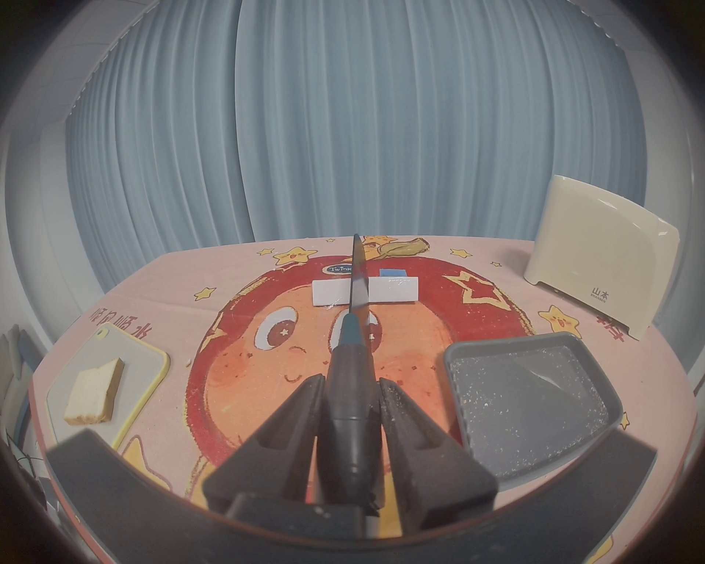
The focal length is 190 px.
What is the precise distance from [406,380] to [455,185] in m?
0.92

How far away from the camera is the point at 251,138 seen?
2.247 feet

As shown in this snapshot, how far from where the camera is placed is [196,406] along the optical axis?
0.11 metres

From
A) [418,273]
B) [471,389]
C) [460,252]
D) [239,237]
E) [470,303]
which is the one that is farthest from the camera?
[239,237]

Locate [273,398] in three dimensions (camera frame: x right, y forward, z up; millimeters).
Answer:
(-58, 120, -85)

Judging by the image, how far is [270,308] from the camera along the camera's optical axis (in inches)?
8.34

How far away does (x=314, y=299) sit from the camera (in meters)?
0.21

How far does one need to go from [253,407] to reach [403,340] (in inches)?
5.22

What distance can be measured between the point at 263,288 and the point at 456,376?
0.810 ft

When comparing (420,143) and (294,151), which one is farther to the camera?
(294,151)

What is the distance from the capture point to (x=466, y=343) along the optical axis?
0.14 meters

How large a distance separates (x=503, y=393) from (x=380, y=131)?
0.91 meters

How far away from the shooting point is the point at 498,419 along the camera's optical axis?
0.09 m

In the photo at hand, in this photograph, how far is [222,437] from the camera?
0.09 m

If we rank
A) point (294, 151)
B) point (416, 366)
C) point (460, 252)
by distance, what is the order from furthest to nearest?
point (294, 151) > point (460, 252) > point (416, 366)

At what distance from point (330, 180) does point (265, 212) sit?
36.0 cm

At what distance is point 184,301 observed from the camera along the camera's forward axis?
23.0cm

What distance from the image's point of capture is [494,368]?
119 mm

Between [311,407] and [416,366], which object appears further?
[416,366]

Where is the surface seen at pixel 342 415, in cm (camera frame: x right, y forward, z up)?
(-0.4, 6.7, -5.3)

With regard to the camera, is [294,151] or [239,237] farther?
[239,237]

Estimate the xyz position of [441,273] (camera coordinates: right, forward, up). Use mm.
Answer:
(130, 261, 13)

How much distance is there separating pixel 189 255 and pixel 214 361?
1.421 ft
